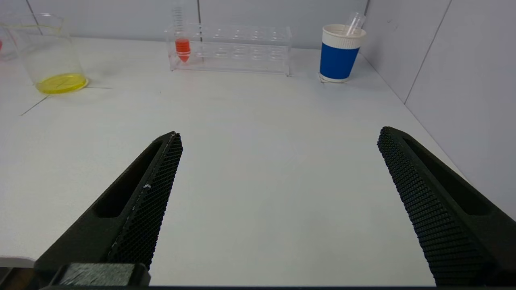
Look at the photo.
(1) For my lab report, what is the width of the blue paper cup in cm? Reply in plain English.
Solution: Looks like 6.3 centimeters.
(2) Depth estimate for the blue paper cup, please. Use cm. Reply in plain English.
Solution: The depth is 45.5 centimeters.
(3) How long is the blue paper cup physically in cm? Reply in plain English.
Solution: About 10.9 centimeters.
